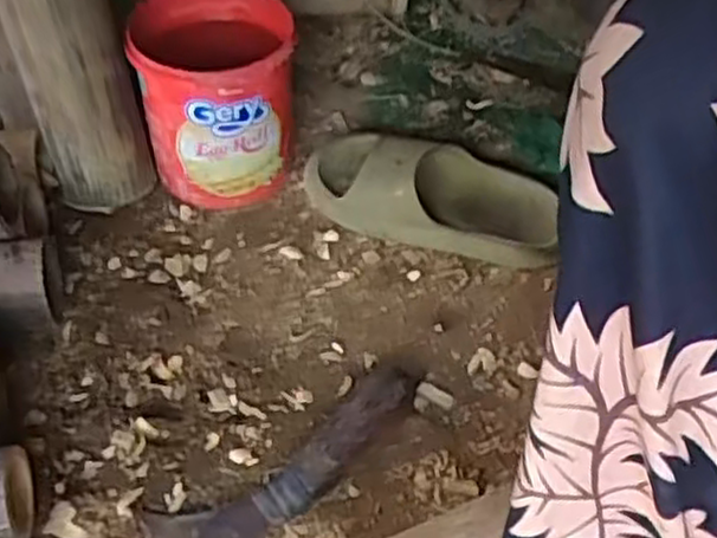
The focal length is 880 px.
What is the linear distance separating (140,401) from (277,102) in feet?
0.904

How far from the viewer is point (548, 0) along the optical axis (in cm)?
103.0

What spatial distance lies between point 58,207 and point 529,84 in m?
0.497

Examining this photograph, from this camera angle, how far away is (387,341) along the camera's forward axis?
727 mm

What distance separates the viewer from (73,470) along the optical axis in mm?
672

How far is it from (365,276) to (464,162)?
14.1 cm

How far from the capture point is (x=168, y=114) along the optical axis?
29.03 inches

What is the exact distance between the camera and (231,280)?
0.777 metres

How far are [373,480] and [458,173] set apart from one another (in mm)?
295

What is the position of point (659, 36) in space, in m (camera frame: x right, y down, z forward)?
(0.075, -0.058, 0.217)

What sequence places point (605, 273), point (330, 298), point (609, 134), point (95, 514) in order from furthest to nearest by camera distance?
1. point (330, 298)
2. point (95, 514)
3. point (605, 273)
4. point (609, 134)

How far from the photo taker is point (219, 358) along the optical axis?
0.724 m

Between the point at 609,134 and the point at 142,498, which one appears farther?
the point at 142,498

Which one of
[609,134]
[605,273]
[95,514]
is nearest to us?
[609,134]

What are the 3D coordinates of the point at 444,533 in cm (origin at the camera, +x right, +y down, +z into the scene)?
(5.4, 16.6, 55.5)

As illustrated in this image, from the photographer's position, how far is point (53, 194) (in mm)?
814

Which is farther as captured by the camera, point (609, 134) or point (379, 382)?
point (379, 382)

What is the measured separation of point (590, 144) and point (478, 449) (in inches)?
18.37

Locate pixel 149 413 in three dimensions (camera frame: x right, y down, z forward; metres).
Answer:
(-0.163, 0.113, 0.699)

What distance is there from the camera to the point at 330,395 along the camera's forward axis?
69.9 cm

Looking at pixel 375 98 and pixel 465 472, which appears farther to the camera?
pixel 375 98

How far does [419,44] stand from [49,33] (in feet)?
1.379

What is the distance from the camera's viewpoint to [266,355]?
724 millimetres
